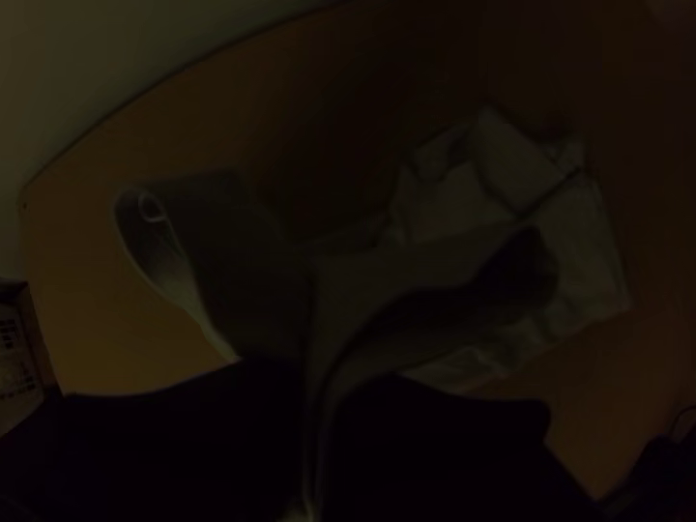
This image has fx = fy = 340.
[INFO] est. distance the t-shirt at 580,246 to the spot at 157,150: 44.4 cm.
[INFO] depth at the spot at 72,106: 25.7 cm.
[INFO] estimated depth of the t-shirt at 580,246: 27.1 cm.
[INFO] the spot at 420,197 camera range: 28.7 cm.
